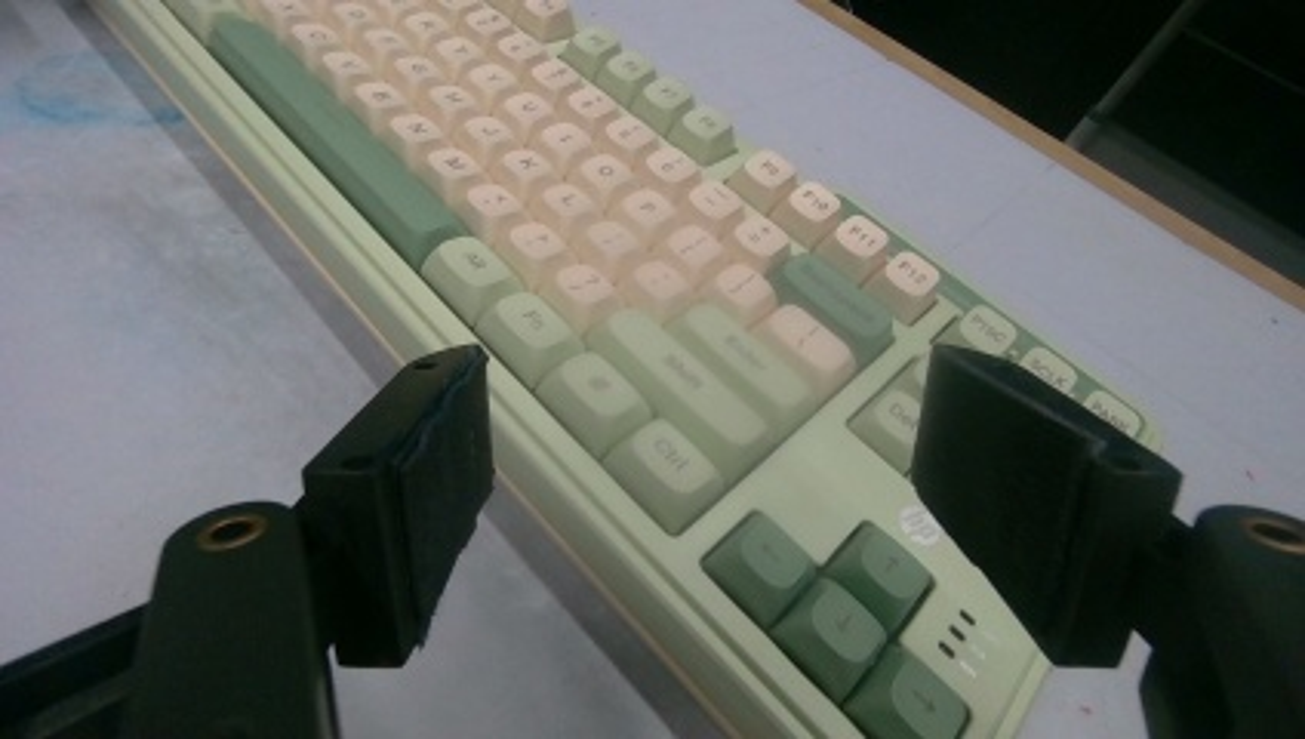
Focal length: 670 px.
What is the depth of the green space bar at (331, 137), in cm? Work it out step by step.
Real size: about 1.6 cm
Edges: (312, 156), (352, 117)
Size in pixels = sqrt((352 - 312)^2 + (156 - 117)^2) = 56 px
Distance = focal length * real size / size in pixels = 670 * 1.6 / 56 = 19.1 cm
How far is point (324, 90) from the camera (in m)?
0.201
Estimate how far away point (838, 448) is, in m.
0.165
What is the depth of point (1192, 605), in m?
0.062
